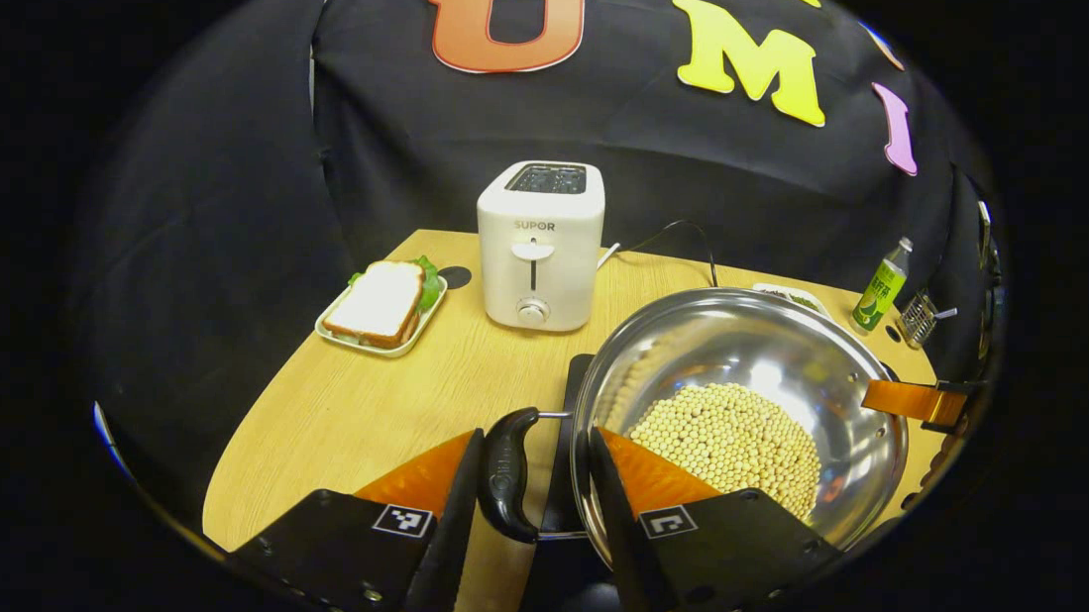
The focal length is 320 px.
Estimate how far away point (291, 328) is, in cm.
48.4
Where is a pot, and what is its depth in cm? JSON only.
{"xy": [705, 337], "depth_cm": 22.0}
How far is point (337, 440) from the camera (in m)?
0.205
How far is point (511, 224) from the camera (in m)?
0.253
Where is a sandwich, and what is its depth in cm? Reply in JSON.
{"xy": [375, 317], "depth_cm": 28.4}
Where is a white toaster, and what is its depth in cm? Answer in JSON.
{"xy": [542, 203], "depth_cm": 25.6}
